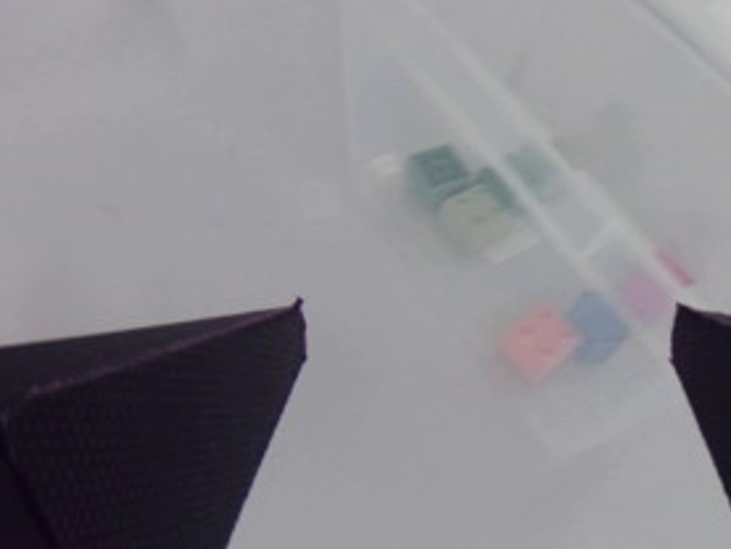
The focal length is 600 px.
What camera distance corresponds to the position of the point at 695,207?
1.058 ft

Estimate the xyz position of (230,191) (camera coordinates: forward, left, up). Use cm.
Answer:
(38.2, 8.8, 5.1)

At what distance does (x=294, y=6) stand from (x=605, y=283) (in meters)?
0.432

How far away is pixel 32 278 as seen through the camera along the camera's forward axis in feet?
1.101

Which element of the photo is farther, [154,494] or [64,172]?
[64,172]

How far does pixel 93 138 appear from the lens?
397mm

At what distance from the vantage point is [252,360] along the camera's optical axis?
0.087 m

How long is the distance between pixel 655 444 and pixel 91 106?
1.460 ft

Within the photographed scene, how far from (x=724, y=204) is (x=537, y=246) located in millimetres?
172

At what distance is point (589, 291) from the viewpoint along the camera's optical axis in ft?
0.642

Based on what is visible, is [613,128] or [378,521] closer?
[378,521]

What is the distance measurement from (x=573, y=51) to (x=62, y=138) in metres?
0.369

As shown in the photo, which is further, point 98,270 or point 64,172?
point 64,172

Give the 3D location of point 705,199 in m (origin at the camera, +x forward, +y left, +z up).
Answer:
(0.312, -0.200, 0.040)

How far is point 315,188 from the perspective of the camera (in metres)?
0.388

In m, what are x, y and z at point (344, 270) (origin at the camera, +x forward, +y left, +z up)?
(0.357, 0.013, 0.002)

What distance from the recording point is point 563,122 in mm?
392

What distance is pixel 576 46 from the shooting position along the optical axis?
351 millimetres

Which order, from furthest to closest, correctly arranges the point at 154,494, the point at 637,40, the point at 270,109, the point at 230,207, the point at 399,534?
1. the point at 270,109
2. the point at 230,207
3. the point at 637,40
4. the point at 399,534
5. the point at 154,494

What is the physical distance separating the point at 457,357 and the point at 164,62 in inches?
12.66

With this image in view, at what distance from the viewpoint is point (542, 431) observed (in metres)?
0.308

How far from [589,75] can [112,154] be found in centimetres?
33.1

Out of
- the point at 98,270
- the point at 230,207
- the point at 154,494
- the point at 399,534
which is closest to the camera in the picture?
the point at 154,494
